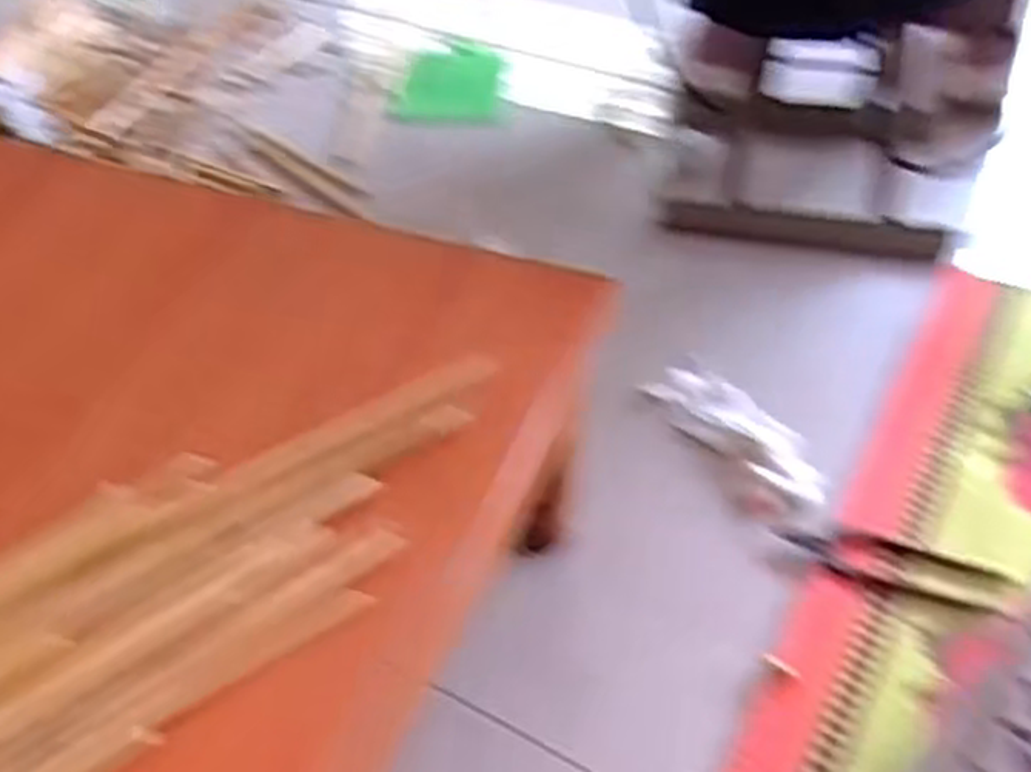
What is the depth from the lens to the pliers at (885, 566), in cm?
80.2
